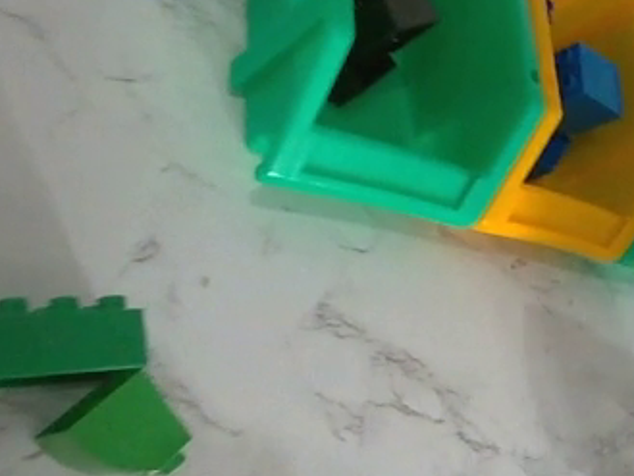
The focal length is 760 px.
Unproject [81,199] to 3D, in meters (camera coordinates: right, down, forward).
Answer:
(-0.086, -0.014, 0.277)

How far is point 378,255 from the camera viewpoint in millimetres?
361

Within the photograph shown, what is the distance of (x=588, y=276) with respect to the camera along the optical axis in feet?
1.522

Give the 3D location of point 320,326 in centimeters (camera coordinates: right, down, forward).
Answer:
(0.2, 3.8, 32.8)

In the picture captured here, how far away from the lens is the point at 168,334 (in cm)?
28.4

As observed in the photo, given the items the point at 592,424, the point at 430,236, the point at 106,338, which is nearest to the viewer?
the point at 106,338

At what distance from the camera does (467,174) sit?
0.346 meters

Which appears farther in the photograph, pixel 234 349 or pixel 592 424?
pixel 592 424

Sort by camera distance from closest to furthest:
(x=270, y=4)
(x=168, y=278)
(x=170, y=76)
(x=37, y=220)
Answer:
(x=37, y=220), (x=168, y=278), (x=170, y=76), (x=270, y=4)

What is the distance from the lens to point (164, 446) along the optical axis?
0.239 metres

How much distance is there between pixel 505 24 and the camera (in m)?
0.354

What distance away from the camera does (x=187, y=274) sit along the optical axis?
296 mm

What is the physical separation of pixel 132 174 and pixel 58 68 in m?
0.048

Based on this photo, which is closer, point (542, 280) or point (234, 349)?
point (234, 349)

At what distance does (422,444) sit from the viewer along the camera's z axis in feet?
1.134

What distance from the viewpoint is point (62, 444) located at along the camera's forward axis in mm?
231

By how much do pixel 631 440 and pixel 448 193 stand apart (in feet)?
0.701

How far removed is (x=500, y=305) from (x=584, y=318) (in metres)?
0.078

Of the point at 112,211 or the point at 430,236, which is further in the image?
the point at 430,236

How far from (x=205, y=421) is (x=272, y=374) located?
0.118 ft

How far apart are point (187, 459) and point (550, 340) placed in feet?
0.764

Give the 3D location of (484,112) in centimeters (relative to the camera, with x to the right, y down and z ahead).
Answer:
(7.9, -5.9, 35.4)

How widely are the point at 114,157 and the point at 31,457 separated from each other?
0.113m
